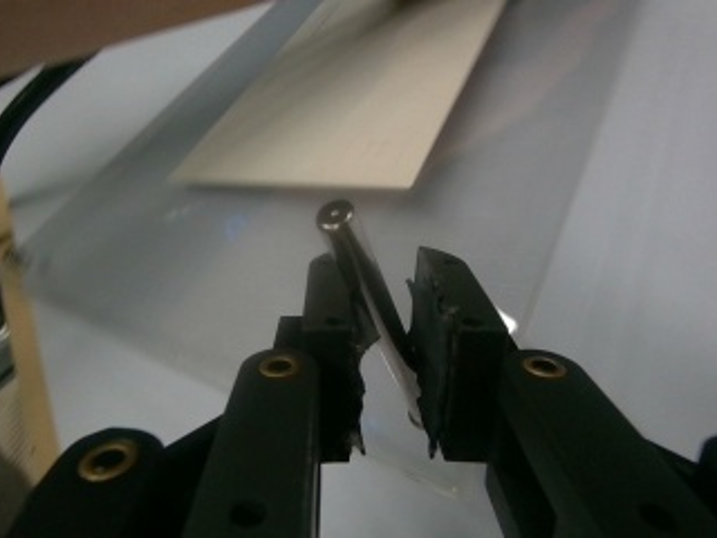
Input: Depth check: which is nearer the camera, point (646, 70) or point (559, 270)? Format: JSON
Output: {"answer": "point (559, 270)"}
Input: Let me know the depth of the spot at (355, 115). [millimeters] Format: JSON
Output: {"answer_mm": 253}
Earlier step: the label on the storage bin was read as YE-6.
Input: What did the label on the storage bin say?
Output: The label on the storage bin said YE-6.
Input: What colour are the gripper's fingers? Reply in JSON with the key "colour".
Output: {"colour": "black"}
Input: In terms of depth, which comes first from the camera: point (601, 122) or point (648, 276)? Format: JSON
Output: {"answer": "point (648, 276)"}
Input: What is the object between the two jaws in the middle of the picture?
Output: A shiny metal rod
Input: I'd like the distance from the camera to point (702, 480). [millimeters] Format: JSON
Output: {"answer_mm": 59}
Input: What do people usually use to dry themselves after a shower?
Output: A towel
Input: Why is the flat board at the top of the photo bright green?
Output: The flat board at the top isn't bright green; it is a pale cream or beige.
